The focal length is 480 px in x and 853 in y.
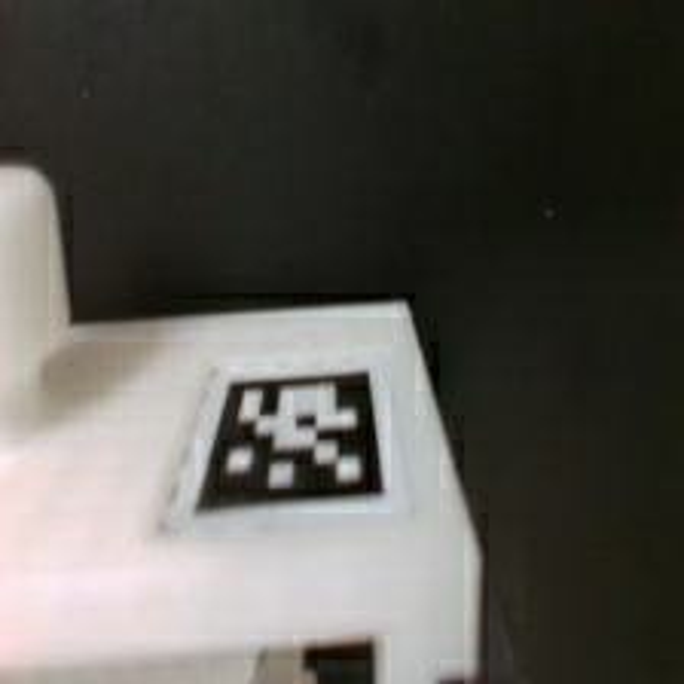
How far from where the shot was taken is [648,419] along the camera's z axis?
103 millimetres

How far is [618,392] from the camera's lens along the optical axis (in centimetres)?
10.1

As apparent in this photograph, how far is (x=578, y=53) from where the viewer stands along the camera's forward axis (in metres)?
0.088

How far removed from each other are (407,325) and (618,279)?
4.5cm

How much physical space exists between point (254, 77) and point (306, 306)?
0.025m

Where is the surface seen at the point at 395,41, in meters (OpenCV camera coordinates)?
(0.009, -0.029, 0.085)

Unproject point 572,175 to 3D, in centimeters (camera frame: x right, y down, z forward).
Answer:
(4.3, -1.7, 9.2)

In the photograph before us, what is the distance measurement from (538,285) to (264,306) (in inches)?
2.11

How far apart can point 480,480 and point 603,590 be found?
3.4cm

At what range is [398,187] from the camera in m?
0.090

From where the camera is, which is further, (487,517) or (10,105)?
(487,517)

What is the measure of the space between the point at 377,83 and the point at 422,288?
2.3 cm

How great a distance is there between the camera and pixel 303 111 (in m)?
0.086

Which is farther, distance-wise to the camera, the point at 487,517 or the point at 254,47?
the point at 487,517

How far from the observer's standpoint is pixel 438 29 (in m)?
0.085

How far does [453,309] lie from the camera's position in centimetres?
9.5

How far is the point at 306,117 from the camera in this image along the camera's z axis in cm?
8.6

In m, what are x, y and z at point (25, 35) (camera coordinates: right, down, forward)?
(-0.054, -0.029, 0.081)

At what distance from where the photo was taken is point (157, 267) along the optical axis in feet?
0.293
